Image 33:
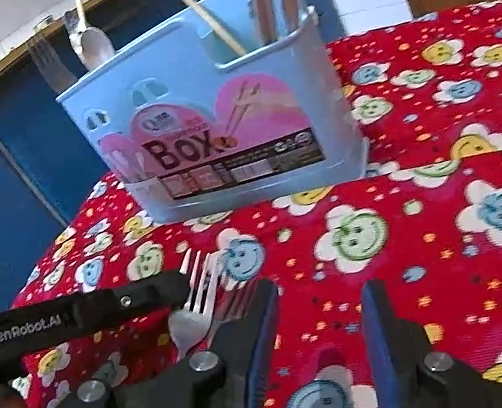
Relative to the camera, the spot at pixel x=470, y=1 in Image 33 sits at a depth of 101.8 cm.
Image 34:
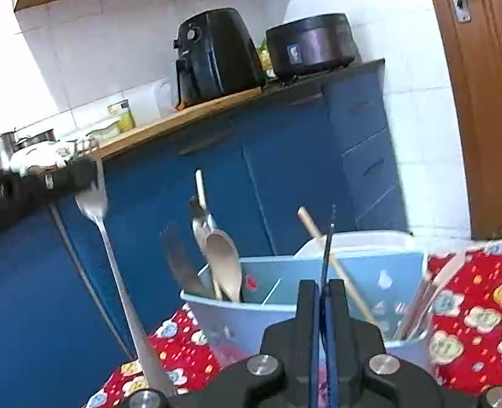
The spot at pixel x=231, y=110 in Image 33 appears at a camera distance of 21.7 cm.
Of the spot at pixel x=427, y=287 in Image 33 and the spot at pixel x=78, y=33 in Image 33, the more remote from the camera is the spot at pixel x=78, y=33 in Image 33.
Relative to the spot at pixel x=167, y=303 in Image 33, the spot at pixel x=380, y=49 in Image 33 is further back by 16.1 cm.
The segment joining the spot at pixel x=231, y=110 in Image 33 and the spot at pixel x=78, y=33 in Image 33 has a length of 17.5 cm.
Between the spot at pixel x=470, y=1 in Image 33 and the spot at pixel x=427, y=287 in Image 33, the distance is 132.8 cm.
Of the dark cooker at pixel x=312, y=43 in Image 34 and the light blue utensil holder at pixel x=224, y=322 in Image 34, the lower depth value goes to the light blue utensil holder.
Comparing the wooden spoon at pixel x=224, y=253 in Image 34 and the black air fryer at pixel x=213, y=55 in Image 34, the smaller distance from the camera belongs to the wooden spoon.
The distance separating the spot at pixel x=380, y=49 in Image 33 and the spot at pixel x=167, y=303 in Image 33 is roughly 32.0 cm.
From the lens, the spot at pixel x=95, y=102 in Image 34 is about 116.6 cm away.
